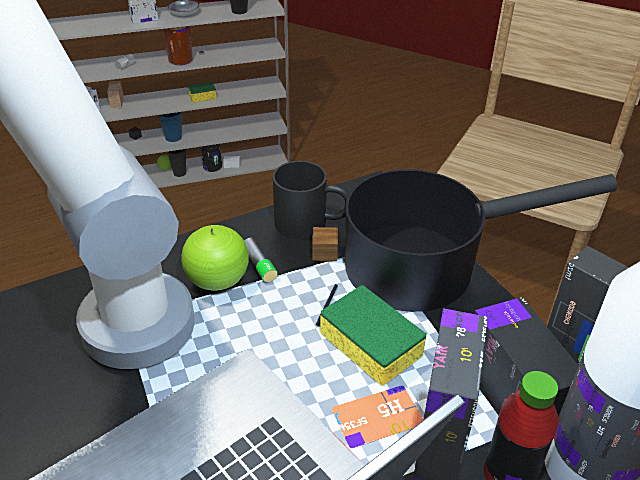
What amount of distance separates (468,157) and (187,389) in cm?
141.8

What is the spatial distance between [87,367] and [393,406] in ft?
1.129

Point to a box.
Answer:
(447, 382)

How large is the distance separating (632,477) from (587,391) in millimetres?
106

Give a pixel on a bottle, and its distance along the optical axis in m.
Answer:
(524, 430), 0.611 m

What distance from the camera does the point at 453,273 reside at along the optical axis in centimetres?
83.0

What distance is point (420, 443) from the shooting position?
1.693ft

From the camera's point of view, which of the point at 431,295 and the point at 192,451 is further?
the point at 431,295

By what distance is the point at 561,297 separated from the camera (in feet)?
2.298

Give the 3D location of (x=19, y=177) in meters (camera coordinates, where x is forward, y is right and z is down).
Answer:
(2.677, -1.148, -0.239)

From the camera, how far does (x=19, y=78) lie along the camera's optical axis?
555 millimetres

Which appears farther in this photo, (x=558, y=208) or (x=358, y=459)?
(x=558, y=208)

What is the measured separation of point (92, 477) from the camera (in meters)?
0.671

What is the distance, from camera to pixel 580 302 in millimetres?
685

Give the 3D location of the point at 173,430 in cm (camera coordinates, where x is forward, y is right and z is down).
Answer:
(71.2, -14.9, 19.4)

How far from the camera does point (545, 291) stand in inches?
88.07

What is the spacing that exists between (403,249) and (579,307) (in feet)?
0.962

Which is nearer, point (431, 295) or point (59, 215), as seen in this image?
point (59, 215)

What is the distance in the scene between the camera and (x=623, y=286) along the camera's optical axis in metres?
0.544
